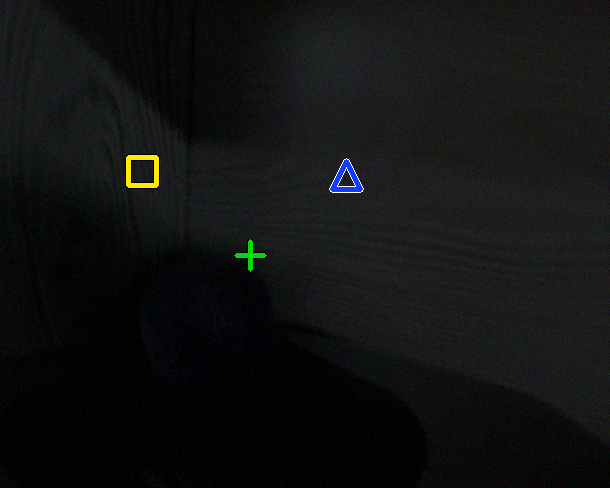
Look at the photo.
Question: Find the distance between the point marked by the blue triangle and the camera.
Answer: Approximately 94 mm.

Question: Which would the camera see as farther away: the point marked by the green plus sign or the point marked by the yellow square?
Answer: The point marked by the green plus sign.

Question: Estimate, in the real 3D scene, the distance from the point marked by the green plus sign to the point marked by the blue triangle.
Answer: Approximately 49 mm.

